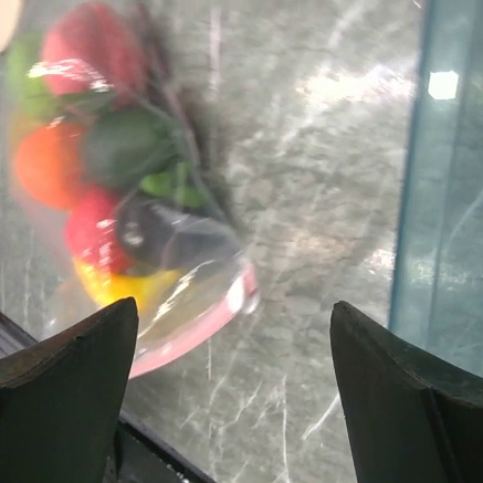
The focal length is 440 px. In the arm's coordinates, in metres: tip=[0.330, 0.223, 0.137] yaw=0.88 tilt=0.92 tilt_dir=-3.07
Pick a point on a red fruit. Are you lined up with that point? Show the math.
Red fruit: pixel (88, 232)
Spot straight below the gripper: (390, 247)
Offset right in the image ≈ -0.214 m
Offset up in the image ≈ -0.013 m, ignoring height (the point only appears above the landing spot because of the viewpoint)
Image right, in the arm's axes = (cos(yaw), sin(yaw)) = (cos(0.88), sin(0.88)) = (0.637, 0.771)
Image up, in the arm's axes = (-sin(yaw), cos(yaw)) = (-0.771, 0.637)
Move = offset right · image right + offset up · image up = -0.214 · (0.637, 0.771) + (-0.013) · (-0.771, 0.637) = (-0.126, -0.173) m
Goal = tip + move = (0.330, 0.223) + (-0.126, -0.173) = (0.204, 0.050) m
Length of the move = √((-0.126)² + (-0.173)²) = 0.214 m
Lined up (within 0.02 m)? 0.214 ≥ 0.02, so no
